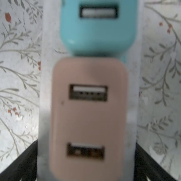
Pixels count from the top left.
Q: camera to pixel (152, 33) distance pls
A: 0.109 m
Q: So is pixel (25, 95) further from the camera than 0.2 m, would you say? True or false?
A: false
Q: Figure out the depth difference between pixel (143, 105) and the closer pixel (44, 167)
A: 0.032 m
